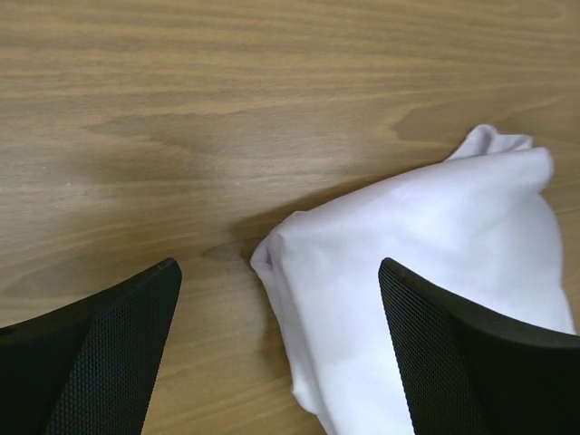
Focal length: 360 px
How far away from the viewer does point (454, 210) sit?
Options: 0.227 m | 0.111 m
0.227 m

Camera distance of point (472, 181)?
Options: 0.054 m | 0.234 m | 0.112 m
0.234 m

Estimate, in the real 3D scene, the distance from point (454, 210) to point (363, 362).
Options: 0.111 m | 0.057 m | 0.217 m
0.111 m

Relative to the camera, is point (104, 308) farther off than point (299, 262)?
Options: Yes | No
No

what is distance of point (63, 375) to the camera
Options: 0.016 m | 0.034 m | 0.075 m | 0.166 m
0.075 m

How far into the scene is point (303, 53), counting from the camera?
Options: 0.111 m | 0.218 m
0.218 m

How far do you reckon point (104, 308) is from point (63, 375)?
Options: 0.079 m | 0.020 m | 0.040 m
0.020 m

